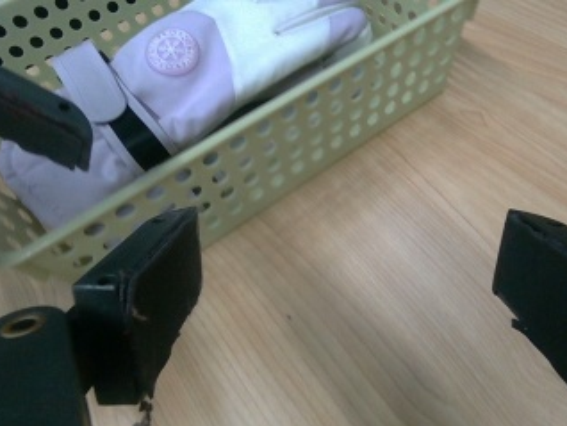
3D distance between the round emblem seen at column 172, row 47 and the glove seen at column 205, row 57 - 20 mm
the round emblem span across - 29 mm
